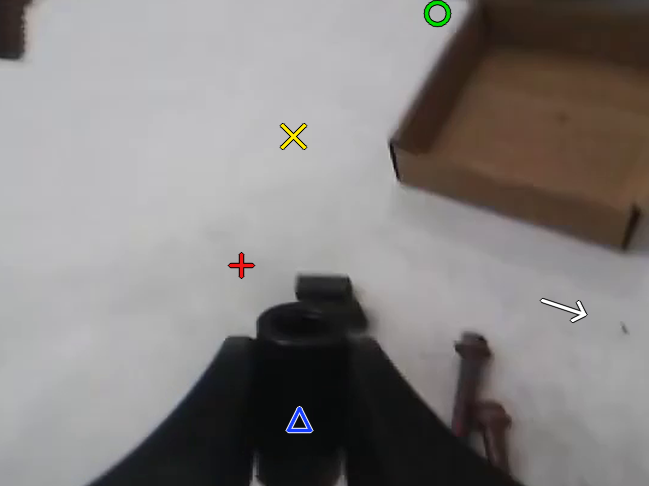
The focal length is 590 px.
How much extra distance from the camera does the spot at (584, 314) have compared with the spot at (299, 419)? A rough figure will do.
approx. 24 cm
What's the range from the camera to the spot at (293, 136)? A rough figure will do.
approx. 47 cm
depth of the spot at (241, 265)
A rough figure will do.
approx. 41 cm
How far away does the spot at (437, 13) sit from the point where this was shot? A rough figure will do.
approx. 51 cm
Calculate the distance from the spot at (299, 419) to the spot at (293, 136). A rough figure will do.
approx. 38 cm
